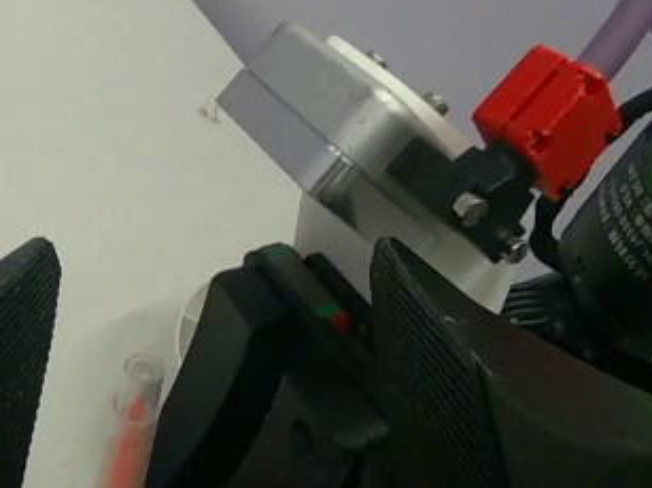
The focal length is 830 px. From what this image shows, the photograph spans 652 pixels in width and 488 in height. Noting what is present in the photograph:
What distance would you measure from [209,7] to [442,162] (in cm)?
88.7

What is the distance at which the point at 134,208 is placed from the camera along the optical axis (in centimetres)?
70.1

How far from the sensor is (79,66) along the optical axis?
761 mm

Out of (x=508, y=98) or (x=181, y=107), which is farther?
(x=181, y=107)

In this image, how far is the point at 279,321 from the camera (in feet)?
0.603

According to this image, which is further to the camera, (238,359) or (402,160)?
(238,359)

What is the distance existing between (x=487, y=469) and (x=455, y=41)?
754 mm

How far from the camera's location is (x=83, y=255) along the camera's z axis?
645 millimetres

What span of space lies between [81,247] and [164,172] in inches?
5.05

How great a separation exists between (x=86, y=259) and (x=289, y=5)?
1.340 feet

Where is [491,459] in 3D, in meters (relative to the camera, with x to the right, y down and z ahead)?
(0.017, 0.022, 0.088)

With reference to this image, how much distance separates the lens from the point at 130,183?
715 millimetres

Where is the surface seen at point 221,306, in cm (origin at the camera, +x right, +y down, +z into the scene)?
(-2.4, 1.4, 18.8)

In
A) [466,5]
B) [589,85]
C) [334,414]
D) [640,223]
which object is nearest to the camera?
[589,85]

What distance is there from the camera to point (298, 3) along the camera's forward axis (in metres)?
0.897

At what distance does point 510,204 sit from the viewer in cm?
14.3

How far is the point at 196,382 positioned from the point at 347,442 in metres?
0.049

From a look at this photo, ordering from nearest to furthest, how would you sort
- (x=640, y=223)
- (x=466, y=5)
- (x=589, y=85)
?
(x=589, y=85) → (x=640, y=223) → (x=466, y=5)

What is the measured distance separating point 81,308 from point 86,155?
0.155m

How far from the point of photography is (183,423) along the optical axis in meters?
0.196

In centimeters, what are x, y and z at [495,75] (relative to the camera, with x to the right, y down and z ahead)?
(16.0, -16.1, 79.0)

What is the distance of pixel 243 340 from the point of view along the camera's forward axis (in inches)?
7.18

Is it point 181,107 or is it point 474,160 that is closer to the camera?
point 474,160
